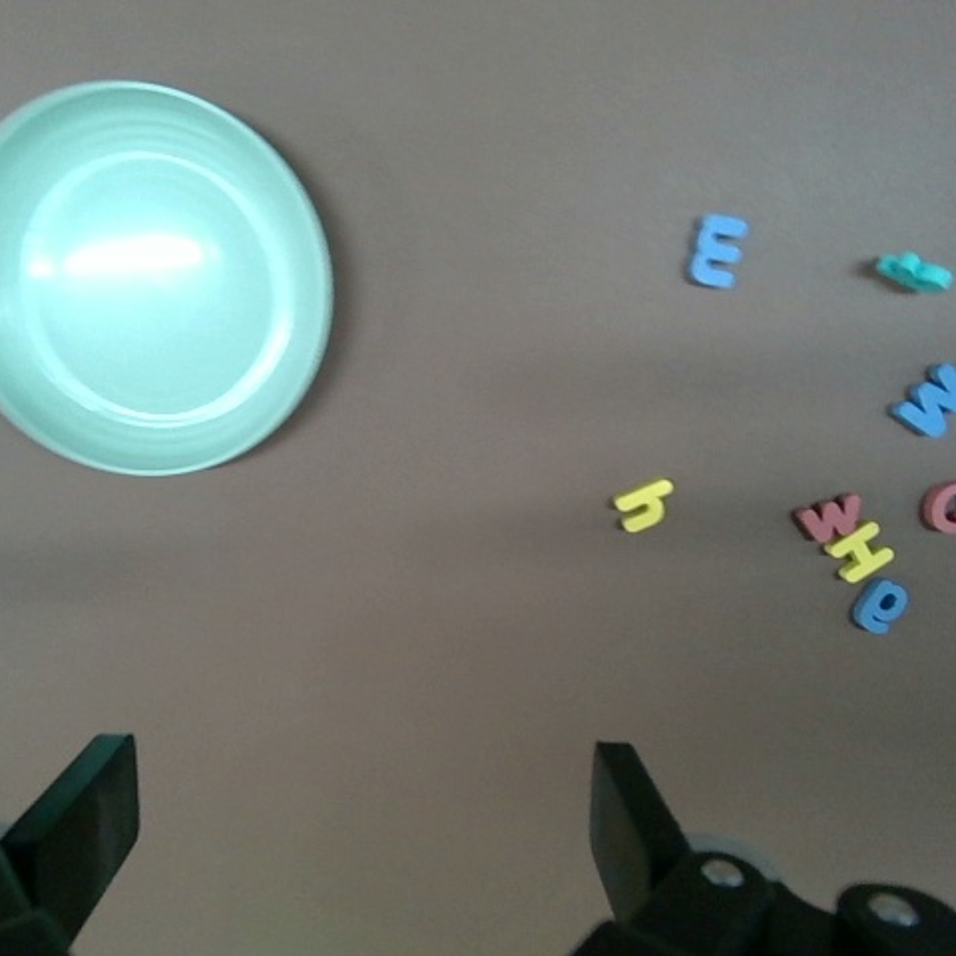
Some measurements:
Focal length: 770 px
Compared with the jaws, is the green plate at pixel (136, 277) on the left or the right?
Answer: left
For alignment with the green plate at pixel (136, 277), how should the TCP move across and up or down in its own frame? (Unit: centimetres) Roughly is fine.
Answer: 14 to the left, then 15 up
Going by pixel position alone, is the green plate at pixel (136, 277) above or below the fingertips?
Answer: above
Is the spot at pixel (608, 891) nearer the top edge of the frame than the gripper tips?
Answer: no
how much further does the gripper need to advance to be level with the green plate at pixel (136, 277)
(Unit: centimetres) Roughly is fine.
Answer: 27
